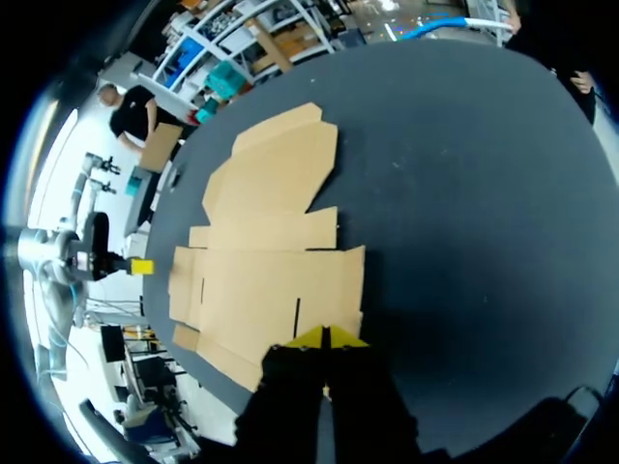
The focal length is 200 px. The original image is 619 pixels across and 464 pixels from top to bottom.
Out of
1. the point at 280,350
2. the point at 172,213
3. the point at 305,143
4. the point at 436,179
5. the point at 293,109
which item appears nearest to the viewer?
the point at 280,350

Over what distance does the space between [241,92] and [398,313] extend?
288.4 cm

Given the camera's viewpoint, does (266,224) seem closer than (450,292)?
No

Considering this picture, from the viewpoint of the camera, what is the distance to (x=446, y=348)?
12.4 centimetres

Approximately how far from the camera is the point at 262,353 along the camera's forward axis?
0.663ft

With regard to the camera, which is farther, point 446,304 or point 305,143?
point 305,143

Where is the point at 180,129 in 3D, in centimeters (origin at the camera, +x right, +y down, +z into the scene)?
(-96.9, -80.8, 93.1)

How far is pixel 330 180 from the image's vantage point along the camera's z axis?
0.676 ft

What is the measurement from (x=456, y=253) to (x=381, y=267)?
0.214 ft

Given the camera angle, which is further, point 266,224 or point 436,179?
point 266,224

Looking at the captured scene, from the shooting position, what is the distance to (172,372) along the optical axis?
119.5 centimetres

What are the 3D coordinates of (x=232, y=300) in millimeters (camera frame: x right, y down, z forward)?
(-119, 68, 240)

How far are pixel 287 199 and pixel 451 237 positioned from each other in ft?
0.57

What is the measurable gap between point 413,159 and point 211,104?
296.8 cm

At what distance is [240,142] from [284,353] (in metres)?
0.36

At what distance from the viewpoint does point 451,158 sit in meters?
0.15

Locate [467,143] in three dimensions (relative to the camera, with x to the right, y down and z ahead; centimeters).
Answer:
(14.2, -10.4, 14.2)

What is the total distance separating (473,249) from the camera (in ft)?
0.43

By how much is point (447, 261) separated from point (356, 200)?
0.327 feet

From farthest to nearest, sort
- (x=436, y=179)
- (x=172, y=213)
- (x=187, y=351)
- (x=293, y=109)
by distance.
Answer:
(x=172, y=213), (x=187, y=351), (x=293, y=109), (x=436, y=179)

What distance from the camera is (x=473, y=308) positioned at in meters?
0.12

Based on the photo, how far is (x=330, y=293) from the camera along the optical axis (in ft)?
0.58

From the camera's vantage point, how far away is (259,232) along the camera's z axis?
0.24m
